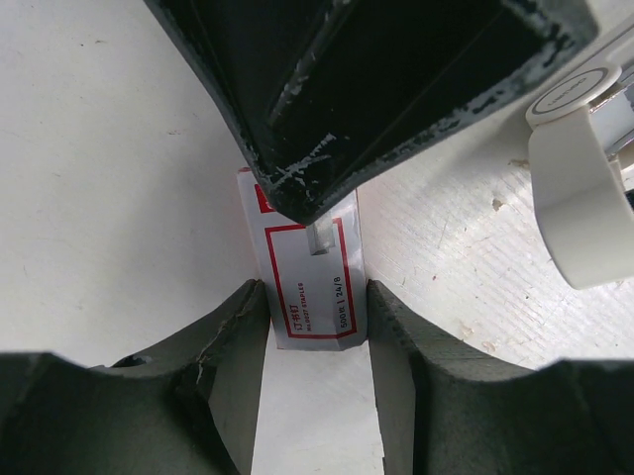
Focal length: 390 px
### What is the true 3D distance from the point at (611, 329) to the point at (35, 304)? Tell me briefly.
Somewhere around 233 mm.

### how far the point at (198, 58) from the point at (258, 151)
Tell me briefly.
Approximately 23 mm.

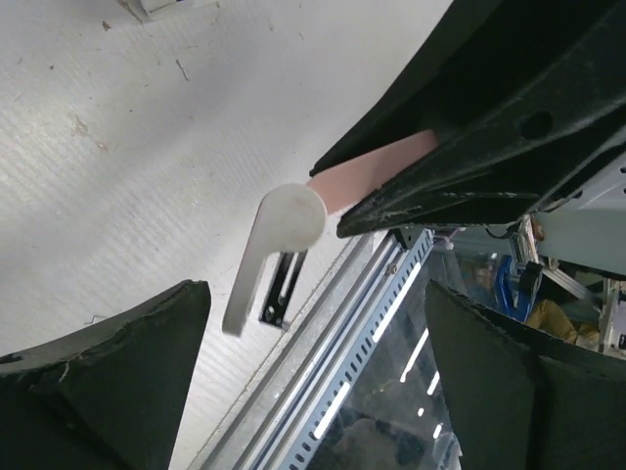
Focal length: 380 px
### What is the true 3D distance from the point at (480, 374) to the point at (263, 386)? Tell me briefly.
Somewhere around 242 mm.

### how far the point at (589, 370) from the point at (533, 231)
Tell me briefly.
Approximately 923 mm.

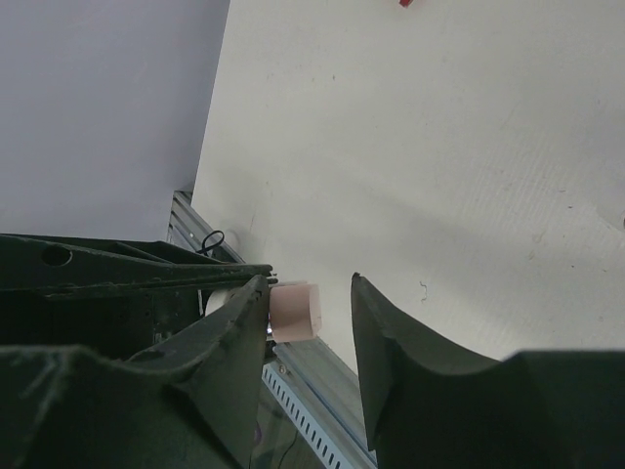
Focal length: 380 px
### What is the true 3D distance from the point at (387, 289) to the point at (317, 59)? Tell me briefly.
Somewhere around 271 mm.

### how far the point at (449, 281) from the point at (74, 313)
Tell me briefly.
Approximately 262 mm.

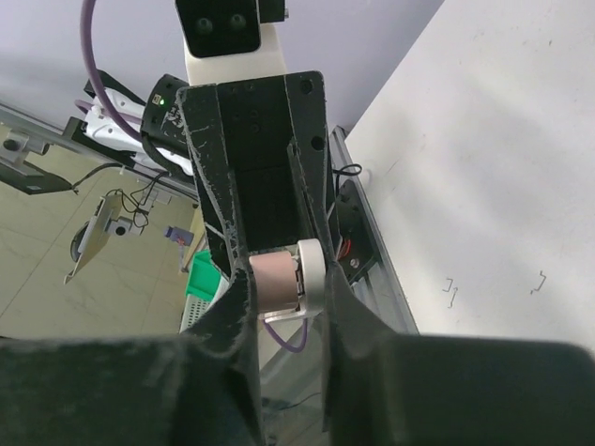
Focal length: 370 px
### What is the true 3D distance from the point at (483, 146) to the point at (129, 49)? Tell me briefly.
Somewhere around 620 mm.

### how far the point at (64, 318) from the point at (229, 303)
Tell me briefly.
Approximately 2498 mm.

